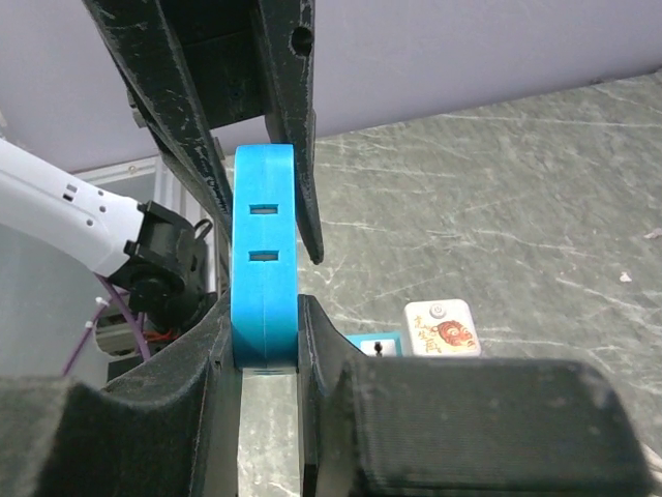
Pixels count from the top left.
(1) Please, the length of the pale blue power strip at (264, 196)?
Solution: 0.060 metres.
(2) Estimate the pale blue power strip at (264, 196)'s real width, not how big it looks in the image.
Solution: 0.016 metres.
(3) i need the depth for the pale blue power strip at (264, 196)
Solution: 0.119 metres.
